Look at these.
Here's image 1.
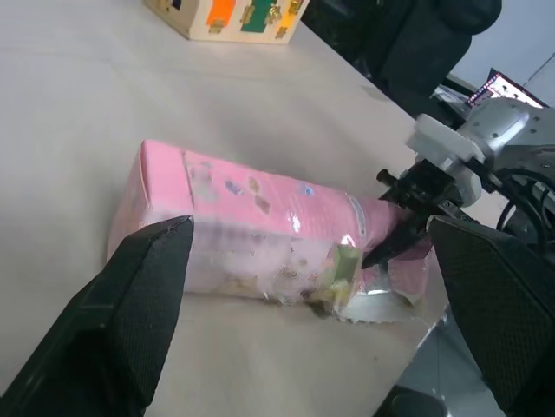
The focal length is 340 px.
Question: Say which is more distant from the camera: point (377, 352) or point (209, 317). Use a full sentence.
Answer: Checking point (377, 352) against point (209, 317), the farther from the camera turns out to be point (377, 352).

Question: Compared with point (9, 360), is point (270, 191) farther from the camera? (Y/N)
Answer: Y

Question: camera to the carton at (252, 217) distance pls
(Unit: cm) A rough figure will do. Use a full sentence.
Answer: Seen from the camera, the carton at (252, 217) lies at a depth of 17cm.

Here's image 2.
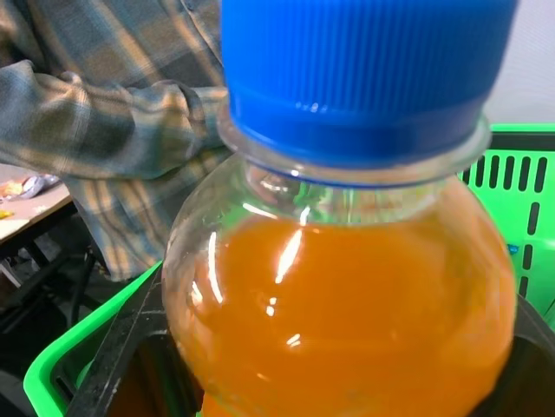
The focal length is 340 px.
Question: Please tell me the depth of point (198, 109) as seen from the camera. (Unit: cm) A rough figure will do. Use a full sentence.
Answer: Seen from the camera, point (198, 109) lies at a depth of 42cm.

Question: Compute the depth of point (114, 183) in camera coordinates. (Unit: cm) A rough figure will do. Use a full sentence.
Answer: The depth of point (114, 183) is 47cm.

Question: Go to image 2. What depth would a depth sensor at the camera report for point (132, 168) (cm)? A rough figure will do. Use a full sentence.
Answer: The distance from the camera to point (132, 168) is 41cm.

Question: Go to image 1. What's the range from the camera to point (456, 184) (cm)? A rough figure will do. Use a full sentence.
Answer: Along the camera's viewing axis, point (456, 184) is 25cm out.

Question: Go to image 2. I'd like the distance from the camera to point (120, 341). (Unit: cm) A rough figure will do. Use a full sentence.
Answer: Point (120, 341) lies at roughly 6cm from the camera.

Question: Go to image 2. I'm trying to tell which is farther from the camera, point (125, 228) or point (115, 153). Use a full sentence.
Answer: Given point (125, 228) and point (115, 153), the farther one from the lens is point (125, 228).

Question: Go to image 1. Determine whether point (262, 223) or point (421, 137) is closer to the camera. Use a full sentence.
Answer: Of point (421, 137) and point (262, 223), the one nearer the lens is point (262, 223).

